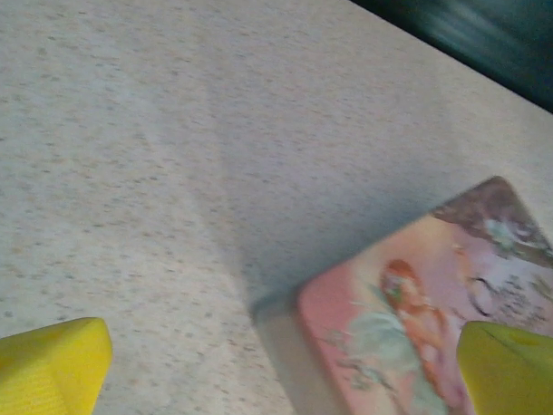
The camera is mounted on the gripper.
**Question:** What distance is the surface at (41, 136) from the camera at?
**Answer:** Around 25.7 cm.

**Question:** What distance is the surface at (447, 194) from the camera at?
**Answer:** Around 40.3 cm.

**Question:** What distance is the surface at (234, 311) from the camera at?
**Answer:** Around 26.2 cm.

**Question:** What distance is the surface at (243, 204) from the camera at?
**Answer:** Around 29.9 cm.

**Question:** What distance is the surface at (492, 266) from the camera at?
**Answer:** Around 26.1 cm.

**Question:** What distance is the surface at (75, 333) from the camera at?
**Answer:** Around 8.0 cm.

